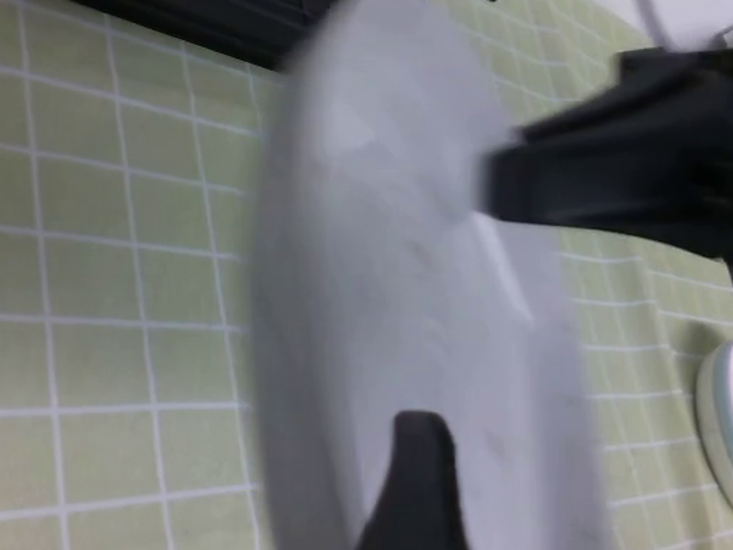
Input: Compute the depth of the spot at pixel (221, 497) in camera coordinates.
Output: 41.8 centimeters
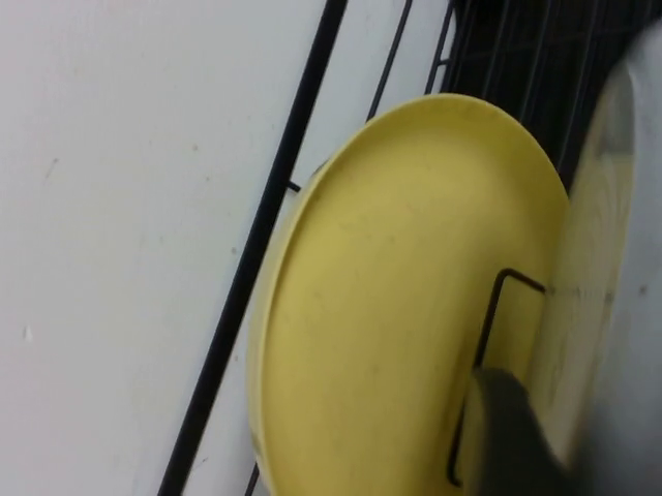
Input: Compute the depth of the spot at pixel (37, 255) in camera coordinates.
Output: 24.3 centimeters
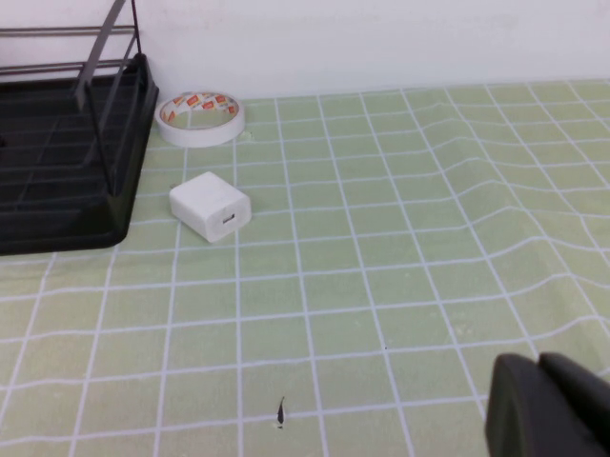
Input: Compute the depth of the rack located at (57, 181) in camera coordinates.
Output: 49.5 centimeters
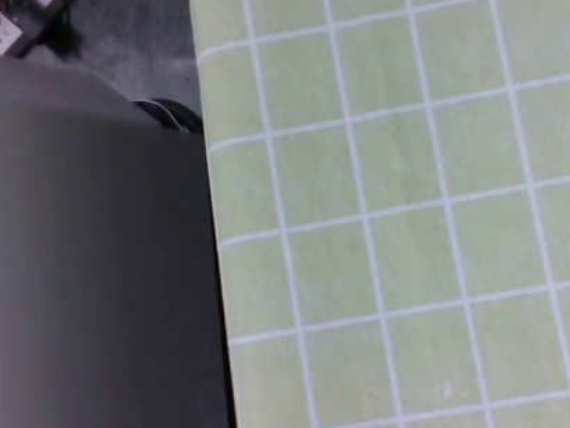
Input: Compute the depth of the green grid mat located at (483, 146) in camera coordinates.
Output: 39.8 centimeters
